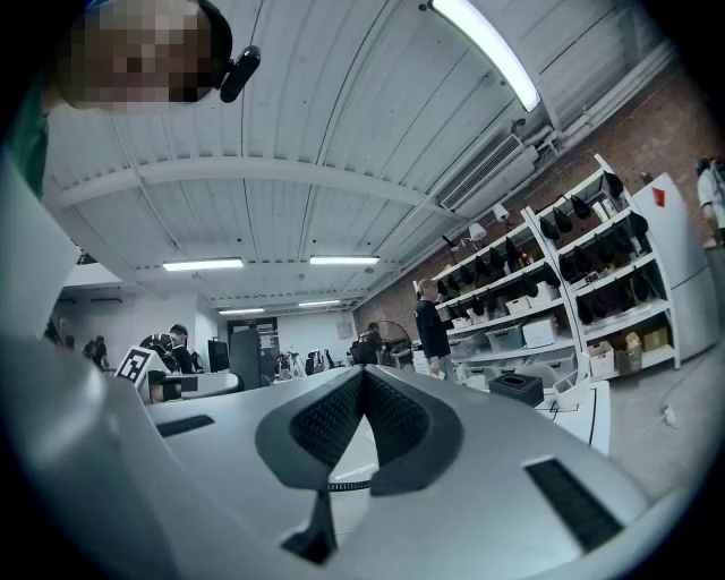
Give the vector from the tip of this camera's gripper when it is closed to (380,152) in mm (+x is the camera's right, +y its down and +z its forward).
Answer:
(169, -1503, 1502)

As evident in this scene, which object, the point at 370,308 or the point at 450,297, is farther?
the point at 370,308

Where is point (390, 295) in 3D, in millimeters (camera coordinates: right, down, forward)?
(752, 334, 5099)

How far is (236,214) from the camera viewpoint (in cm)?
189.4

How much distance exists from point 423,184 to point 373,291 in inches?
154.26

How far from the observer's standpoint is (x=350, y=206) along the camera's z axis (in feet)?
7.723

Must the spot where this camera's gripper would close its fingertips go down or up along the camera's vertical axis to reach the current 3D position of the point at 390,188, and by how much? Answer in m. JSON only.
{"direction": "up", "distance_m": 1.276}

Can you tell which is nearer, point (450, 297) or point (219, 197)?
point (219, 197)

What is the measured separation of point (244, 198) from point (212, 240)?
111.2 centimetres

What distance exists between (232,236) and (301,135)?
1.898 m

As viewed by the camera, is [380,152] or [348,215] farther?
[348,215]

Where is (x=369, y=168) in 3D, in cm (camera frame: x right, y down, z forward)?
(5.3, -136.4, 179.0)

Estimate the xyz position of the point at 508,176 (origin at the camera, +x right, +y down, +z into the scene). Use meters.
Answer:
(1.886, -1.427, 1.639)

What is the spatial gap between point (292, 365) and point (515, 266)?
3.900m

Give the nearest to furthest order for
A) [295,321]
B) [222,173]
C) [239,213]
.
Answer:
[222,173] < [239,213] < [295,321]

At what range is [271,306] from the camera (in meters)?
5.183

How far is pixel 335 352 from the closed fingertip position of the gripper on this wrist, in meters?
6.311

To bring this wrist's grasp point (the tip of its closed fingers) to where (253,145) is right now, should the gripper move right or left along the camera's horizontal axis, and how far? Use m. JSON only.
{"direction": "left", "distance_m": 1.055}

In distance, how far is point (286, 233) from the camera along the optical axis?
2574 mm

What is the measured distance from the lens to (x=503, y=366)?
168.8 centimetres

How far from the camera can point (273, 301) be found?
489.2cm

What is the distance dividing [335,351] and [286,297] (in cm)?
259.9

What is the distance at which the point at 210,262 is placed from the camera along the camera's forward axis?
2007 mm

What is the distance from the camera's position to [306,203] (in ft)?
6.890

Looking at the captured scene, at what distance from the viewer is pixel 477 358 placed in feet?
6.635

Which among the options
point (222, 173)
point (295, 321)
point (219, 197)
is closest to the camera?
point (222, 173)

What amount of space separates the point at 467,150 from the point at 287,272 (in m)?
3.952
